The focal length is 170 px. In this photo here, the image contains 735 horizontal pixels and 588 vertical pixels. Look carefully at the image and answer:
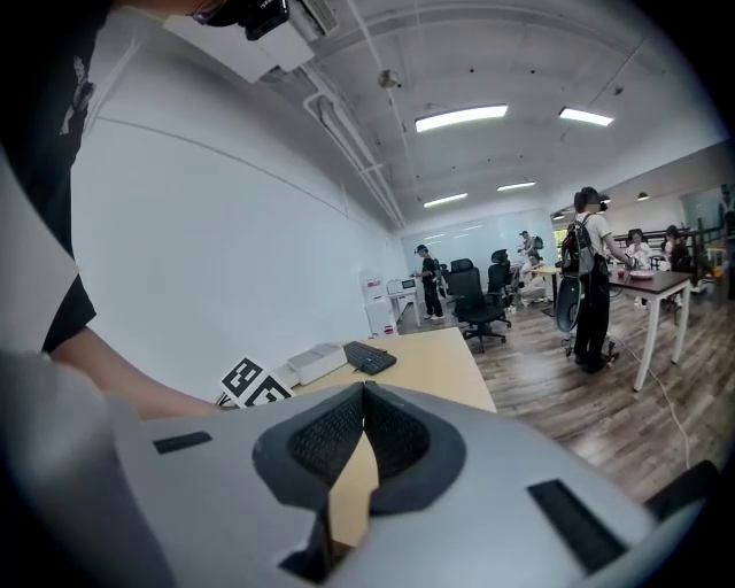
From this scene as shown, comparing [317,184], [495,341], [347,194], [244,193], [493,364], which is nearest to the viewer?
[244,193]

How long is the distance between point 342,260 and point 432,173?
4.133 metres

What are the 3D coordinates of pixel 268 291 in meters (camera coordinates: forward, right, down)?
(0.948, -0.591, -0.036)

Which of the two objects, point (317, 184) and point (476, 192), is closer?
point (317, 184)

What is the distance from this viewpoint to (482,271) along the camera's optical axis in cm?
446.8

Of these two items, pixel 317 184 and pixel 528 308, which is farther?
pixel 528 308

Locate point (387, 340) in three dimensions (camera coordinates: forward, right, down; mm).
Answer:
(1027, 119, 262)

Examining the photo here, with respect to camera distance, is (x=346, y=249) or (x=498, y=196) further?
(x=498, y=196)

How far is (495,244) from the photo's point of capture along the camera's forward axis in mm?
4209

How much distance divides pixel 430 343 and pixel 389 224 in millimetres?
4989

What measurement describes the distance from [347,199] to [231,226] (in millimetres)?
2039

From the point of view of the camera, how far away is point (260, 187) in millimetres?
965

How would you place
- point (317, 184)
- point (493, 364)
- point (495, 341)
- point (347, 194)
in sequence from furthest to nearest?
point (347, 194)
point (495, 341)
point (317, 184)
point (493, 364)

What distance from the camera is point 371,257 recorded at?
2.962 meters

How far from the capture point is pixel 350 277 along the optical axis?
80.67 inches

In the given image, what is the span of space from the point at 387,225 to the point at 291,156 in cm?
398.9

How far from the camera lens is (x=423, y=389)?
19.66 inches

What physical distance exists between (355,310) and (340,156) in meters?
2.657

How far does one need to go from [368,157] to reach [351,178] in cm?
110.1

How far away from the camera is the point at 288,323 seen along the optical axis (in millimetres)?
1052

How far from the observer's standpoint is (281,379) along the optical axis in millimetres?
756

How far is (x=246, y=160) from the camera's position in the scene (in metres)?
0.842

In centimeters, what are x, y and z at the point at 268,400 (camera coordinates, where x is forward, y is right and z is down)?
(19.4, -13.3, 13.8)
